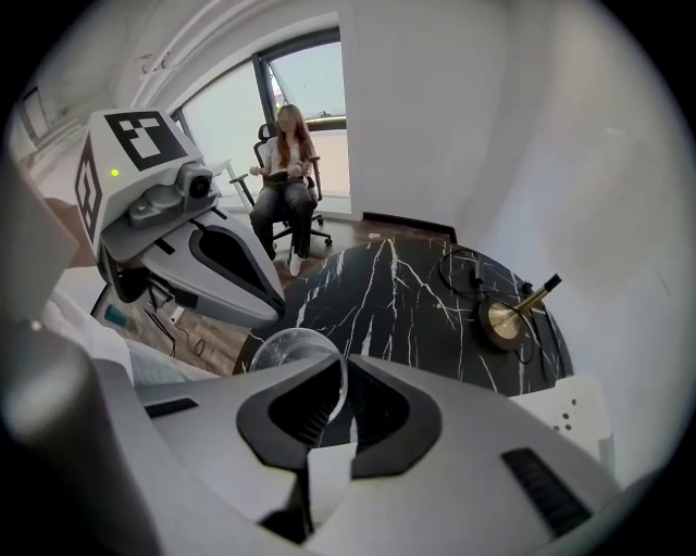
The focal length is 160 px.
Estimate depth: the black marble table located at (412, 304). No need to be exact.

333 mm.

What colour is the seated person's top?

The seated person's top is white.

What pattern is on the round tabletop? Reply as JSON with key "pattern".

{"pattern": "white marble-like veins"}

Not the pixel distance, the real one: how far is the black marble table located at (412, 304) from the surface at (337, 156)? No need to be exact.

1810 mm.

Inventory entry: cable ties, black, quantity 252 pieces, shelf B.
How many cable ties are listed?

252 pieces

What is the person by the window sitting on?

The person is sitting on an office chair with armrests and wheels.

